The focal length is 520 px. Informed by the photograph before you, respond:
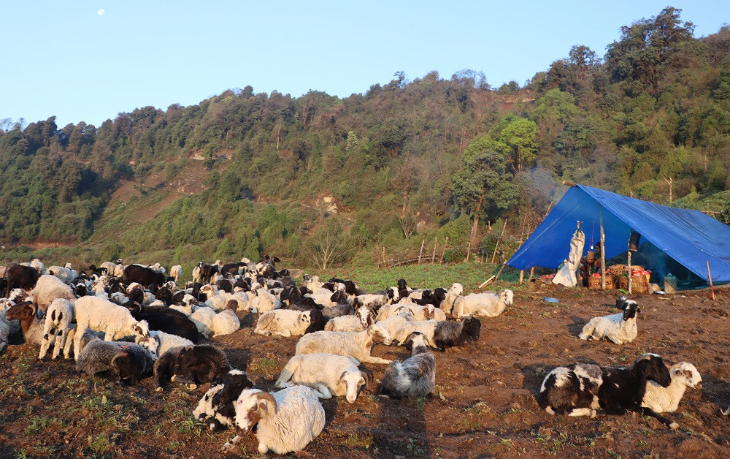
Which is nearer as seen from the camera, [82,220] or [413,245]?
[413,245]

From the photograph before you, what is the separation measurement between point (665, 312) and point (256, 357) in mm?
9310

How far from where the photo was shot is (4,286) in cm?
1441

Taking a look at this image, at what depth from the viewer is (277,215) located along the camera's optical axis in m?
48.6

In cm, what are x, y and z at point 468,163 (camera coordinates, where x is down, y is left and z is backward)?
(-470, -734, -3703)

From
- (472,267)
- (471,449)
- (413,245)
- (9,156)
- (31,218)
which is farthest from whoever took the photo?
(9,156)

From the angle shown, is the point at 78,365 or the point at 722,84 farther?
the point at 722,84

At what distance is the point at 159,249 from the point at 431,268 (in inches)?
1146

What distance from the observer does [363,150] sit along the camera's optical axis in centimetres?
5916

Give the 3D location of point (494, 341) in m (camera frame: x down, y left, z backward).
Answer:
(2.19, -2.53, -10.19)

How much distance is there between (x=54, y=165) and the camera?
57594 millimetres

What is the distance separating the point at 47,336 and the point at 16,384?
1.71 m

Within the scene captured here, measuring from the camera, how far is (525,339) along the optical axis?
10250 mm

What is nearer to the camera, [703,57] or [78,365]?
[78,365]

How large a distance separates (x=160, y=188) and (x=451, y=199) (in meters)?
41.3

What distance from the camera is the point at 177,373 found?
271 inches

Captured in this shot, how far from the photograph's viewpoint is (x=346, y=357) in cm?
714

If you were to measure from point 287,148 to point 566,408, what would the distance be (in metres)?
67.3

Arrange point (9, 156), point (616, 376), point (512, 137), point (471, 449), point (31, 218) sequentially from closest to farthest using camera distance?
point (471, 449) → point (616, 376) → point (512, 137) → point (31, 218) → point (9, 156)

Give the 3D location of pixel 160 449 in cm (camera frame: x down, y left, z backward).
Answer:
(199, 185, -472)

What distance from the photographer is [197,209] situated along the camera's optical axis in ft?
172

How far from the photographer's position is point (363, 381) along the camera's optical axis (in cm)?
650

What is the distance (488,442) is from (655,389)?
2.17 m
